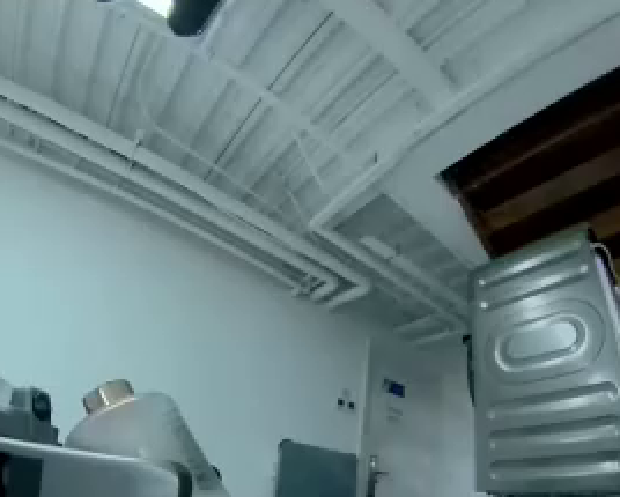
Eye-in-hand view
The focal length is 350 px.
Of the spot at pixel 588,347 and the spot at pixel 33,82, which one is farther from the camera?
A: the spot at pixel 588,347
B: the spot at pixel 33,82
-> B
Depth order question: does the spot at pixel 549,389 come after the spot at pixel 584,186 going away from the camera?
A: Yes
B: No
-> B
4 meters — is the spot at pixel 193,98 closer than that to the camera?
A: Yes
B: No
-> A
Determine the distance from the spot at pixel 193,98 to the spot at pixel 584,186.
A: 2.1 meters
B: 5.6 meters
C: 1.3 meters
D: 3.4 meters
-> A
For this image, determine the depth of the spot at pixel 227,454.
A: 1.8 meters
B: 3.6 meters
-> A
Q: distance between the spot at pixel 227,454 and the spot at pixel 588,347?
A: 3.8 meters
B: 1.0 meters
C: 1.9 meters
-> C
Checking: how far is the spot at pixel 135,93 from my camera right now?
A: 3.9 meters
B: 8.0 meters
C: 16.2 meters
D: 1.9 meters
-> D
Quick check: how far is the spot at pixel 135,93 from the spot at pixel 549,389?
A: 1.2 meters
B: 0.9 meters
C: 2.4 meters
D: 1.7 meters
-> C
